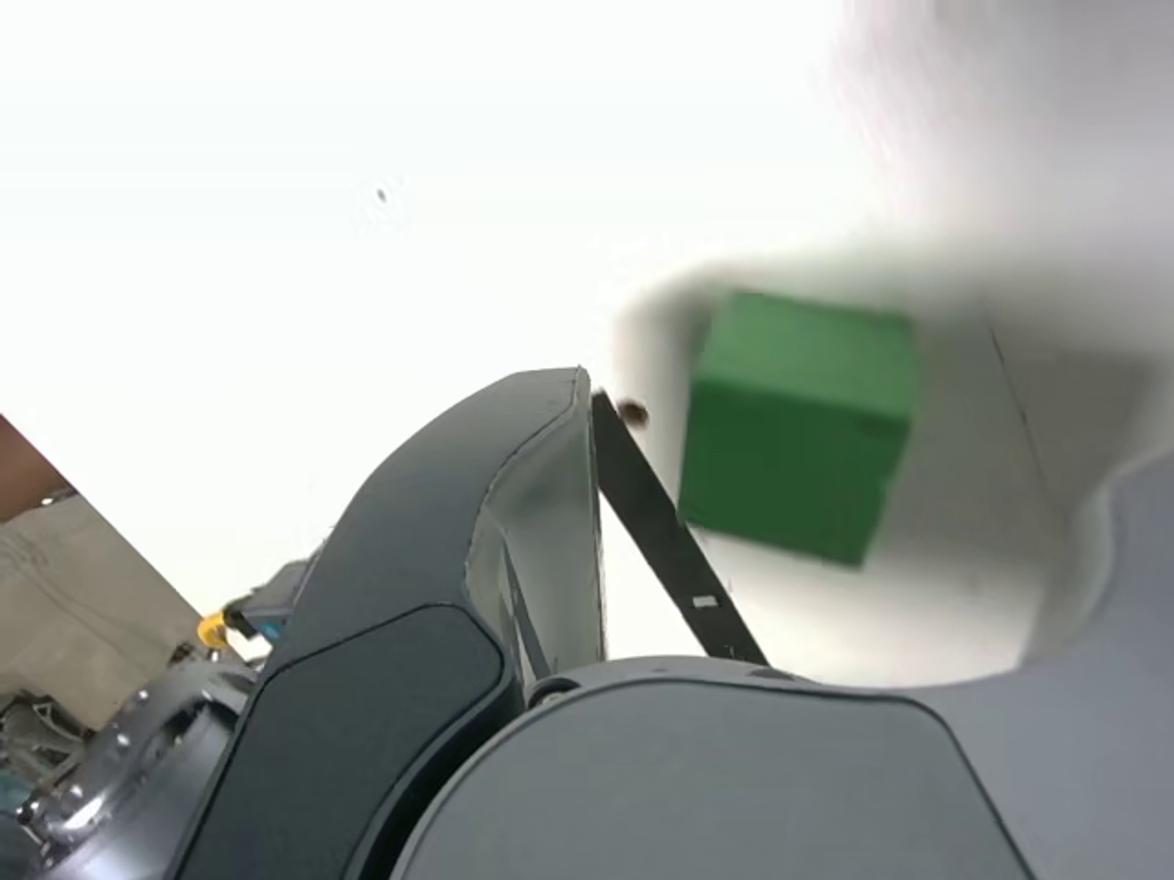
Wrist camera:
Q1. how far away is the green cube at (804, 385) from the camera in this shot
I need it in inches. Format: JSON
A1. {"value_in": 5.3}

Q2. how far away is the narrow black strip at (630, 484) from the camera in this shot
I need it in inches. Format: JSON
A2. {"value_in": 8.3}

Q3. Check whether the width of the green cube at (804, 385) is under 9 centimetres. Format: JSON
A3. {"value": true}

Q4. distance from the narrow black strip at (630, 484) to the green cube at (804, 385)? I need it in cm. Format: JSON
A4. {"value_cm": 8.5}

